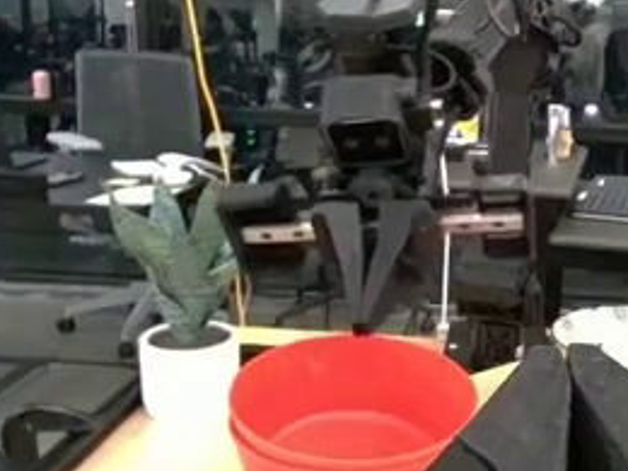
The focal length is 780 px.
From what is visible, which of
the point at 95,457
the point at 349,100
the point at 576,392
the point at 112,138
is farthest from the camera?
the point at 112,138

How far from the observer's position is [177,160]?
313.5cm

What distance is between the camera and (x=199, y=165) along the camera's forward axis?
119.47 inches

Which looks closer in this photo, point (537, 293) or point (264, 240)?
point (264, 240)

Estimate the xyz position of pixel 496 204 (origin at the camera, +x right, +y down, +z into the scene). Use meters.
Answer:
(0.113, -0.020, 0.473)

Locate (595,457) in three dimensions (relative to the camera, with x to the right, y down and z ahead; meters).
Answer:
(0.029, 0.023, 0.078)

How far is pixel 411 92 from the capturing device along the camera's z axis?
1.461 feet

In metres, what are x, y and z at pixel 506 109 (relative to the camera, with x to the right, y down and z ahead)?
(0.198, -0.130, 0.785)

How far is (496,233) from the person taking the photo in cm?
47.6

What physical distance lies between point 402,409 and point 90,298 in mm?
3954

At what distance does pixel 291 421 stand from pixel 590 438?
0.371m

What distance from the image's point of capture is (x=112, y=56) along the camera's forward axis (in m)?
3.701

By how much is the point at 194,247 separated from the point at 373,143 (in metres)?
0.419

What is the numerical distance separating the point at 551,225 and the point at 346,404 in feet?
3.350

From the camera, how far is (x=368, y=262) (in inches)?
17.96

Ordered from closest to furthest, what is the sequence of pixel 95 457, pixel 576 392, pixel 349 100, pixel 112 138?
pixel 576 392
pixel 349 100
pixel 95 457
pixel 112 138

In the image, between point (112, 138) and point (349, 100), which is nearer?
point (349, 100)

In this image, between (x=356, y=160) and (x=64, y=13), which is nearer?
(x=356, y=160)

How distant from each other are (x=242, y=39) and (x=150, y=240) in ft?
10.203

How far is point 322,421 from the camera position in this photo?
1.465 feet

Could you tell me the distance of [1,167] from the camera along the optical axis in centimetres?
281.4

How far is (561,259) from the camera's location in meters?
1.353

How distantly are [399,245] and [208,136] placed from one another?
331.6 cm
